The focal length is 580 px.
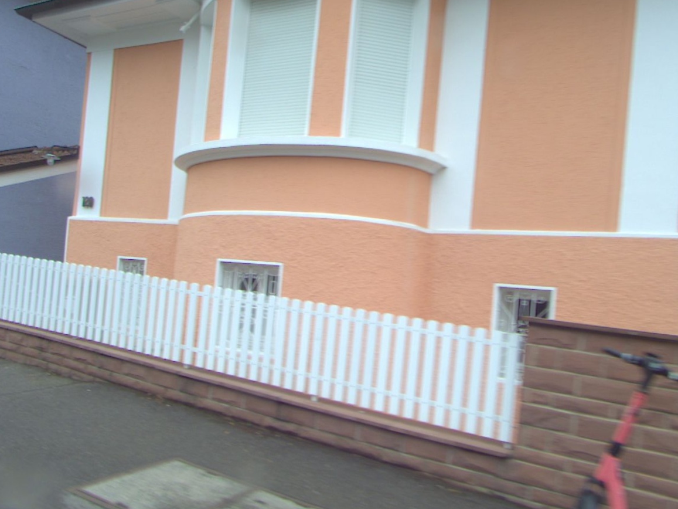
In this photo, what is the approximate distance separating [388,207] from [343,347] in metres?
1.98

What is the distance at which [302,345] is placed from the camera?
526 centimetres

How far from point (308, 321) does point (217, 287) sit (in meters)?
2.11

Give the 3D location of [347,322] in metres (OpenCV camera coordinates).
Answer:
(0.08, 0.58, 5.09)

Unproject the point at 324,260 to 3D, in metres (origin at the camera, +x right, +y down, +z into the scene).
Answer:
(-0.15, 0.07, 6.43)

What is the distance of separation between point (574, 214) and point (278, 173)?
3.31m

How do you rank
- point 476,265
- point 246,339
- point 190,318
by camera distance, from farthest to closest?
1. point 476,265
2. point 190,318
3. point 246,339

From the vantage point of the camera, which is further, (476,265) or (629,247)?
(476,265)

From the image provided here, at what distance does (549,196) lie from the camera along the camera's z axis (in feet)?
20.3

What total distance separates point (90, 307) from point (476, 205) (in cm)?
452

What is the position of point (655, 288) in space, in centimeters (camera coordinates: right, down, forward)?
(311, 32, 555)

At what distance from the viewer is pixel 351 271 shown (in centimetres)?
639

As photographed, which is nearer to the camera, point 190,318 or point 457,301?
point 190,318

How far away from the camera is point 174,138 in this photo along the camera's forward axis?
29.5 ft

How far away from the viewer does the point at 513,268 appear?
6245 millimetres

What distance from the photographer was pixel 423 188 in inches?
264

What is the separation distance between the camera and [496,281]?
6.32 m

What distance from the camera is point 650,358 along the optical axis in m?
3.48

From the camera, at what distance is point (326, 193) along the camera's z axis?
6.54 metres

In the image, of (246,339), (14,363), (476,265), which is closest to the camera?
(246,339)

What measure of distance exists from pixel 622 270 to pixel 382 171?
2.70 meters

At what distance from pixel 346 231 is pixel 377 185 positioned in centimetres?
61

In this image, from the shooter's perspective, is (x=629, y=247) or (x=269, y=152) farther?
(x=269, y=152)
